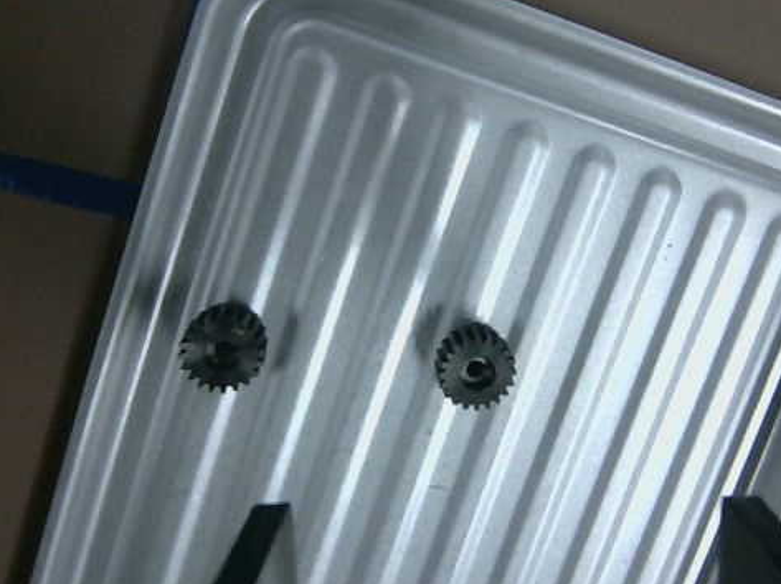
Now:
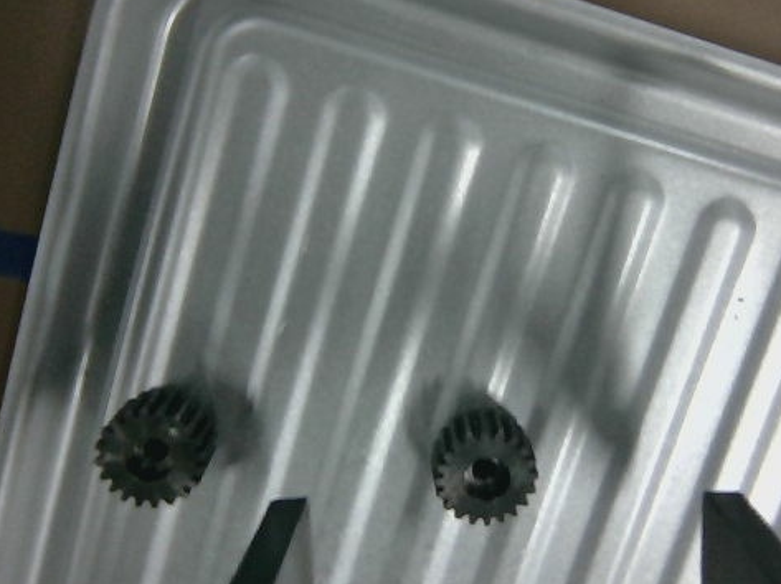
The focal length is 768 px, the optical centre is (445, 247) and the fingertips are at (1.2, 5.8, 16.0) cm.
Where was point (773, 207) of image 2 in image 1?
[695, 176]
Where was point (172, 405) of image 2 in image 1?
[239, 314]
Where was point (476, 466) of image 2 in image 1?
[468, 367]
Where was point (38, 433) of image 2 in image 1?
[129, 337]
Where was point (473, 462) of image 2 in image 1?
[467, 363]
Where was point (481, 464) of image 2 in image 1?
[472, 365]
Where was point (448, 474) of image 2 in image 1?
[449, 370]
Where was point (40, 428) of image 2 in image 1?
[130, 334]
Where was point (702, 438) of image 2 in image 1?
[638, 350]
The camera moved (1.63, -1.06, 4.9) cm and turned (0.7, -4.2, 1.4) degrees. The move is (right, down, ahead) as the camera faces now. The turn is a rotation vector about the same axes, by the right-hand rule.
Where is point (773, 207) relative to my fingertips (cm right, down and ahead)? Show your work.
Match in image 1: (695, 176)
Lens distortion: small
Without the rotation = (695, 176) rotated by (-0.7, 4.2, -1.4) degrees = (757, 177)
Parallax in y = 177 - 207 = -30 px
Pixels from centre = 177 - 247 = -70 px
Depth = (focal length · move down - pixels from centre · move ahead) / parallax = (768 · (-1.06) - (-70) · 4.9) / (-30) = (-814.08 - (-343)) / (-30) = -471.08 / (-30) = 15.7 cm
Right of the camera = (x - centre x) · depth / focal length = (773 - 445) · 15.7 / 768 = 6.7 cm
Down from the camera = (y - centre y) · depth / focal length = (207 - 247) · 15.7 / 768 = -0.8 cm
Offset = (right, down, depth) - fingertips = (6.7, -0.8, 15.7) - (1.2, 5.8, 16.0) = (5.5, -6.6, -0.3) cm
Between the fingers? no
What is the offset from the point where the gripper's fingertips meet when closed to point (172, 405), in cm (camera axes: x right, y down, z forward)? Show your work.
Match in image 1: (239, 314)
Lens distortion: small
Without the rotation = (239, 314) rotated by (-0.7, 4.2, -1.4) degrees = (300, 327)
Parallax in x = 300 - 172 = 128 px
Pixels from centre = 300 - 445 = -145 px
Depth = (focal length · move right - pixels from centre · move ahead) / parallax = (768 · 1.63 - (-145) · 4.9) / 128 = (1251.84 - (-710.5)) / 128 = 1962.34 / 128 = 15.3 cm
Right of the camera = (x - centre x) · depth / focal length = (172 - 445) · 15.3 / 768 = -5.4 cm
Down from the camera = (y - centre y) · depth / focal length = (405 - 247) · 15.3 / 768 = 3.1 cm
Offset = (right, down, depth) - fingertips = (-5.4, 3.1, 15.3) - (1.2, 5.8, 16.0) = (-6.6, -2.7, -0.7) cm
Between the fingers? no
